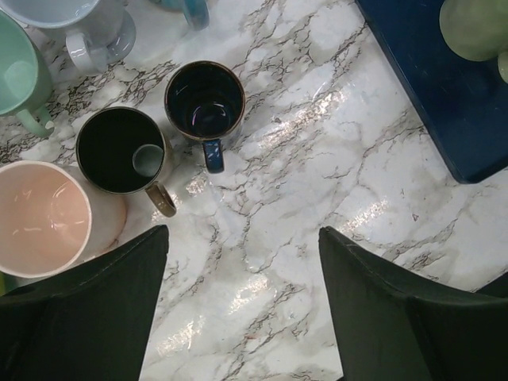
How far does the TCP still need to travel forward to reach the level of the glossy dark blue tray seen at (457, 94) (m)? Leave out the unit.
0.220
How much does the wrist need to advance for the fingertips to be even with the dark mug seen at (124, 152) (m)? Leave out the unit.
0.135
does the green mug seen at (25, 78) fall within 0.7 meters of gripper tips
yep
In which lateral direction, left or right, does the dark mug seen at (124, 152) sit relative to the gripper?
left
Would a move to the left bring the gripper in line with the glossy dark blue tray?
nope
